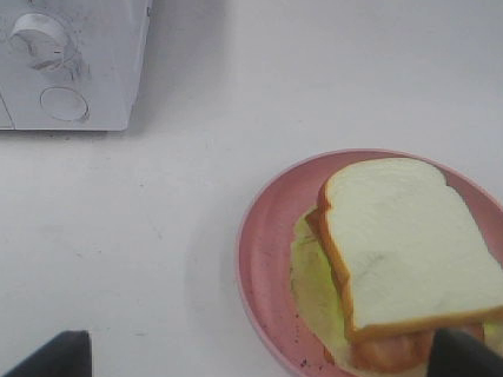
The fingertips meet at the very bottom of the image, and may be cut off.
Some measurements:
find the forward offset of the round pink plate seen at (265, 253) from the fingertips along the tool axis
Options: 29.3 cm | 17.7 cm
29.3 cm
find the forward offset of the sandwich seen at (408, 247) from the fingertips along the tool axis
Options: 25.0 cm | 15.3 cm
25.0 cm
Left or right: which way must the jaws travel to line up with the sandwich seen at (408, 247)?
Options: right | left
right
